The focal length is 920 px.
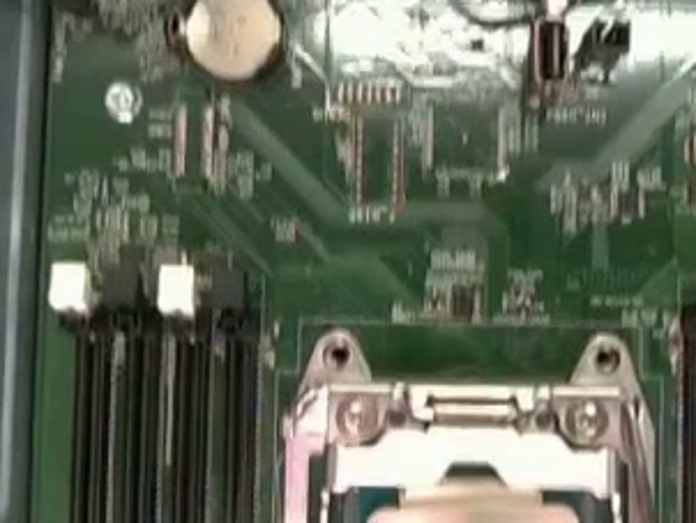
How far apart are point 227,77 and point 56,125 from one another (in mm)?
39

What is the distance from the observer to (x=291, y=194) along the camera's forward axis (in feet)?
0.636

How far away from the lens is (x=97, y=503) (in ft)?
0.621

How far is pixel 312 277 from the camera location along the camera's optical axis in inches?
7.56

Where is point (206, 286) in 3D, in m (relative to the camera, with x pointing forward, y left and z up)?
(0.180, 0.027, -0.005)

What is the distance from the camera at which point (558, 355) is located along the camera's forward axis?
187 mm

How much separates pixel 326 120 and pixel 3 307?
0.075 meters

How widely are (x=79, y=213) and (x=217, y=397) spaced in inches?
1.91

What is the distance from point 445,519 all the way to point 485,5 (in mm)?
107

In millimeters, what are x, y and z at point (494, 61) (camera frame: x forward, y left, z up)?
(193, -31, 42)

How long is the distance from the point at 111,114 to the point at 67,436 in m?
0.067

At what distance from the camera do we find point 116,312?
17.9 cm

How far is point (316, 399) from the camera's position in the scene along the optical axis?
0.612 feet

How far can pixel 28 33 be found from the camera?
0.194 metres

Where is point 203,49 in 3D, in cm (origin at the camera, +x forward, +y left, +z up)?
(19.2, 2.9, 4.4)

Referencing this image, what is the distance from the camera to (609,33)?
0.184m

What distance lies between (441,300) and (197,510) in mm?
66

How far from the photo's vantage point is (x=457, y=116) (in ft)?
0.631
